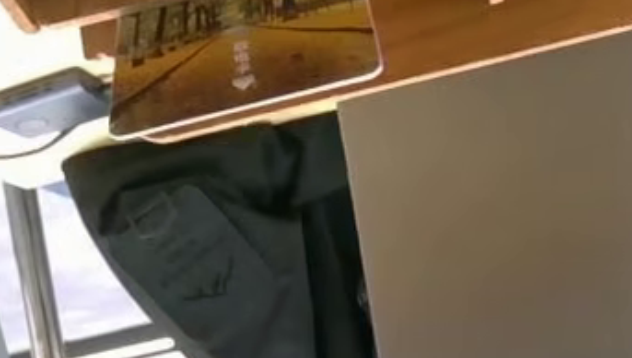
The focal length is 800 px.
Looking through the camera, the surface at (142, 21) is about 18 centimeters away.
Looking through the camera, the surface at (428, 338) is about 30 centimeters away.
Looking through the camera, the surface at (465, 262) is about 31 centimeters away.
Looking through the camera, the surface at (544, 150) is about 33 centimeters away.
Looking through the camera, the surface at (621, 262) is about 30 centimeters away.
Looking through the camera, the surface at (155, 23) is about 18 centimeters away.
